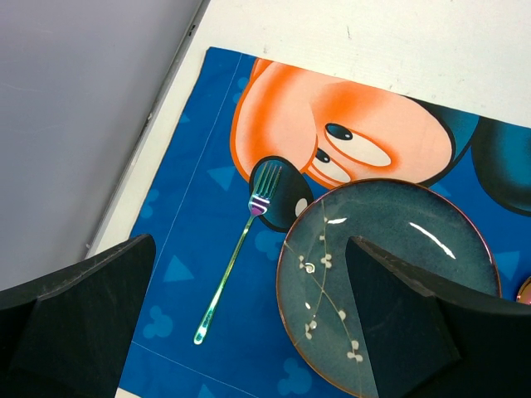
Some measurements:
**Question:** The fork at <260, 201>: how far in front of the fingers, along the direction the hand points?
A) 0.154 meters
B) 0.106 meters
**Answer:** A

